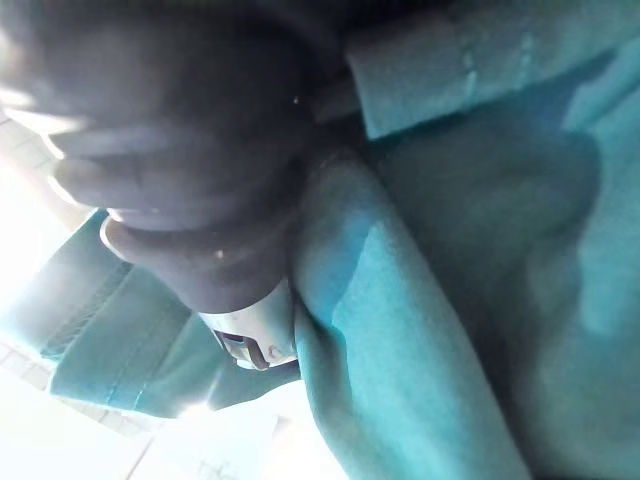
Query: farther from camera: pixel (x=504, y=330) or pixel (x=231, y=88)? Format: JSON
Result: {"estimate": "pixel (x=504, y=330)"}
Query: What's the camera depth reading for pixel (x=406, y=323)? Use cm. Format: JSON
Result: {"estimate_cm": 6.8}
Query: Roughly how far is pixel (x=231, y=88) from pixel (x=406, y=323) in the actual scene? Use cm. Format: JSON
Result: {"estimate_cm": 5.7}
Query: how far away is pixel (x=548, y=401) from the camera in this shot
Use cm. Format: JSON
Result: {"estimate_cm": 7.3}
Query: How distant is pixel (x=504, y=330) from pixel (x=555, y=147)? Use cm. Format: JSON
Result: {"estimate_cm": 4.7}
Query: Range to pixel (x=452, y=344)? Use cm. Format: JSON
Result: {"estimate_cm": 6.8}
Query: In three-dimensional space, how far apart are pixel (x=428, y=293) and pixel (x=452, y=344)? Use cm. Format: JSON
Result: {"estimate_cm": 1.4}
